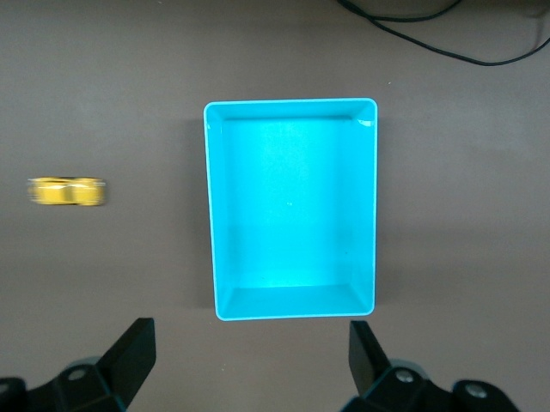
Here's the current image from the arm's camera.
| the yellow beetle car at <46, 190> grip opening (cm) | 5 |
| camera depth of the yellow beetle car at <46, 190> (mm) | 554 |
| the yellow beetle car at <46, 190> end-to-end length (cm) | 13 |
